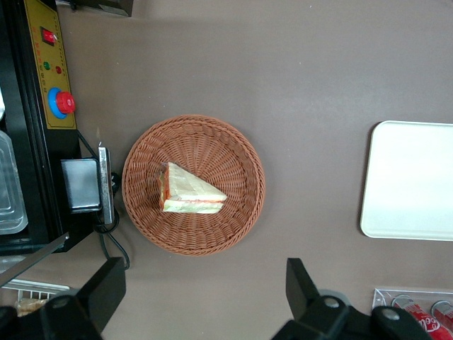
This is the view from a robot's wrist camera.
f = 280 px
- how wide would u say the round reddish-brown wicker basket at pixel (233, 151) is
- 0.291 m, roughly.
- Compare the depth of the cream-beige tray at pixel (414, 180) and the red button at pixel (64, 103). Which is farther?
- The cream-beige tray sits farther back.
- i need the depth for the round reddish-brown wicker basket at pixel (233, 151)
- Its depth is about 0.584 m.
